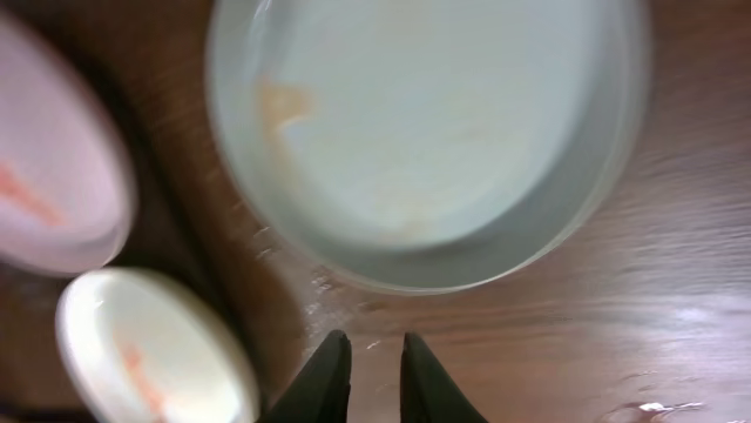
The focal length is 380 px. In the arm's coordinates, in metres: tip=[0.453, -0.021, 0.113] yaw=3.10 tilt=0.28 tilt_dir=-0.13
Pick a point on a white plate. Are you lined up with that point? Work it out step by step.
White plate: at (157, 366)
Spot straight below the gripper: (435, 191)
Gap right in the picture ≈ -0.219 m
Gap up in the picture ≈ -0.176 m
Picture right, in the arm's axes = (cos(yaw), sin(yaw)) = (cos(3.10), sin(3.10)) = (-0.999, 0.042)
Picture up, in the arm's axes = (-sin(yaw), cos(yaw)) = (-0.042, -0.999)
Move = gap right * picture right + gap up * picture up = -0.219 * (-0.999, 0.042) + (-0.176) * (-0.042, -0.999) = (0.226, 0.167) m
New position = tip + move = (0.453, -0.021) + (0.226, 0.167) = (0.679, 0.146) m
Distance to move = sqrt(0.226^2 + 0.167^2) = 0.281 m
Lined up (within 0.02 m)? 0.281 >= 0.02, so no
